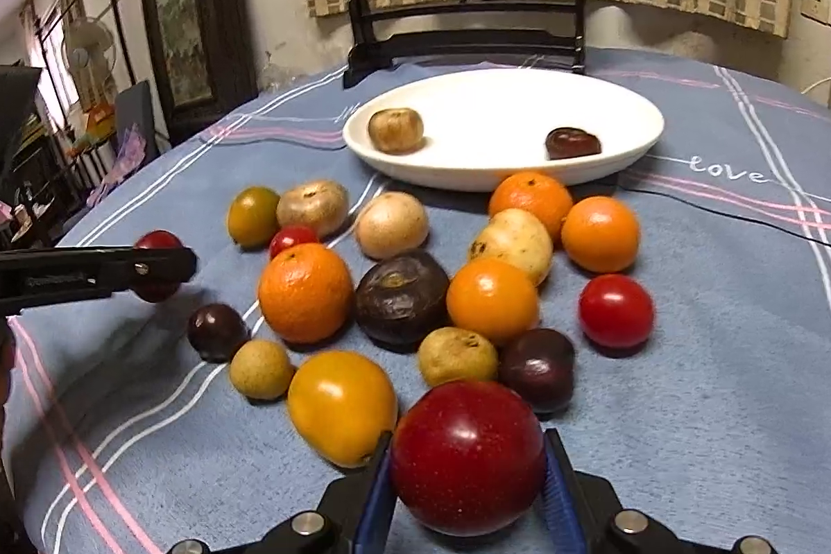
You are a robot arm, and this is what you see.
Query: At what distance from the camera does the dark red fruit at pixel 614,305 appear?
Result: 15.8 centimeters.
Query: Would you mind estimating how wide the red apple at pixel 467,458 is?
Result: 3.8 centimeters.
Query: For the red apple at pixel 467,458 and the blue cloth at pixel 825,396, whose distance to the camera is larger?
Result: The blue cloth.
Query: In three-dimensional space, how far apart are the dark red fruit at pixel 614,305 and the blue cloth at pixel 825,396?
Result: 11.0 centimeters.
